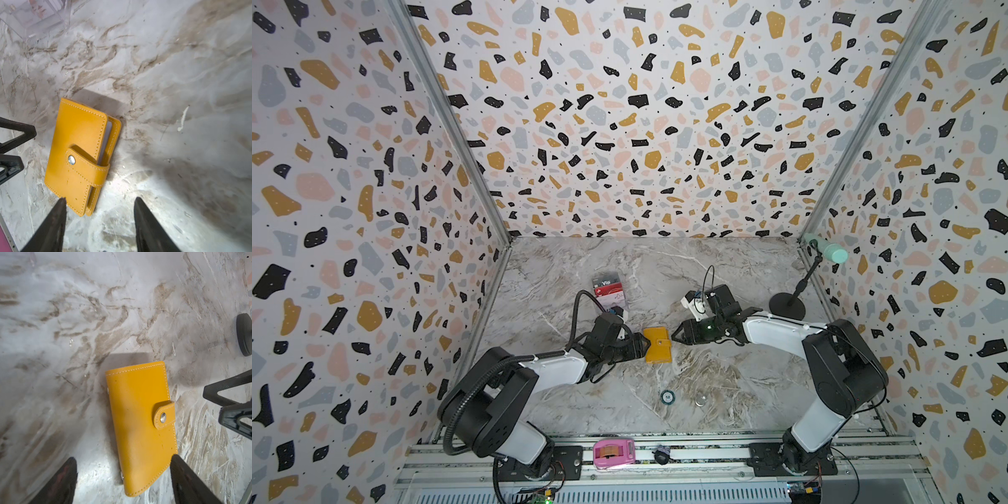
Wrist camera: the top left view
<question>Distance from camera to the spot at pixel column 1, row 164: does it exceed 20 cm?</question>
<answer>No</answer>
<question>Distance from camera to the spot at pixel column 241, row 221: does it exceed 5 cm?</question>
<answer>Yes</answer>
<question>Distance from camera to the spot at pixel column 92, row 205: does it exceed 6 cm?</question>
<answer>Yes</answer>
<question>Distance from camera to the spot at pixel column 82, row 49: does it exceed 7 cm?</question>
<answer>Yes</answer>
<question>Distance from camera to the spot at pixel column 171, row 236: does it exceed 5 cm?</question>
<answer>Yes</answer>
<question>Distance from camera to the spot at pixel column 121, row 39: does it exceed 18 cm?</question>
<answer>No</answer>
